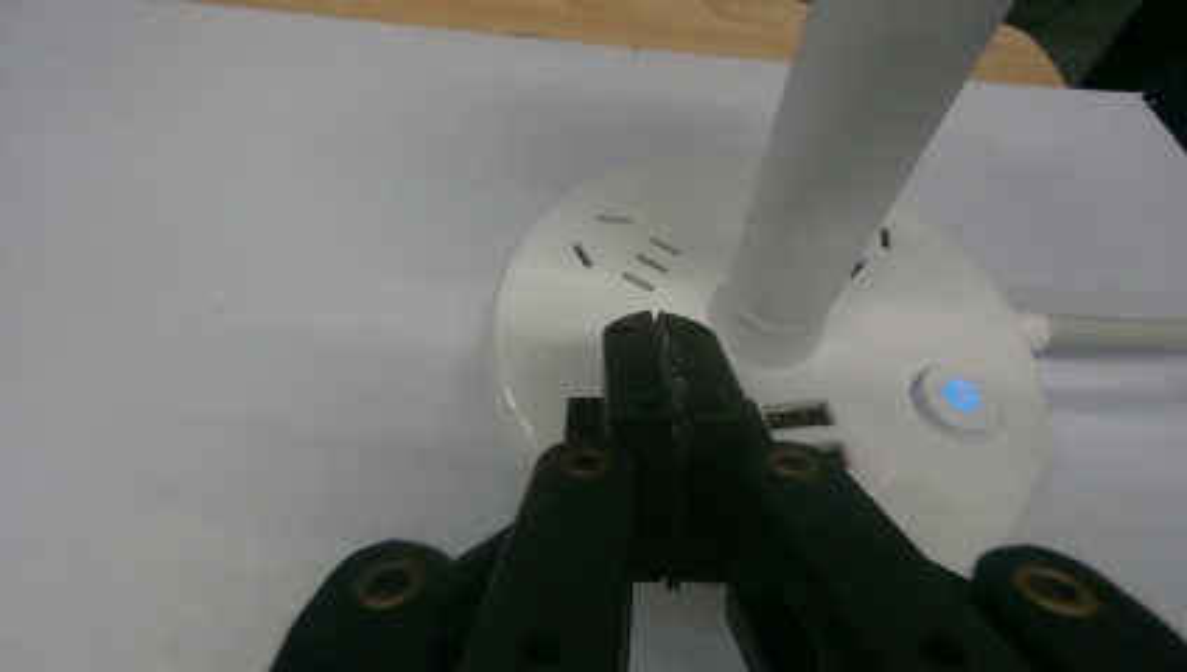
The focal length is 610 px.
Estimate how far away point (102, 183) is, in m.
0.188
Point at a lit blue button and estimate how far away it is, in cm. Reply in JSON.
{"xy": [958, 396], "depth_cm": 12.1}
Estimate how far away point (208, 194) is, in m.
0.188
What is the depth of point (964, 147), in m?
0.224
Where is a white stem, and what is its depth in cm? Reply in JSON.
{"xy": [858, 155], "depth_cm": 8.5}
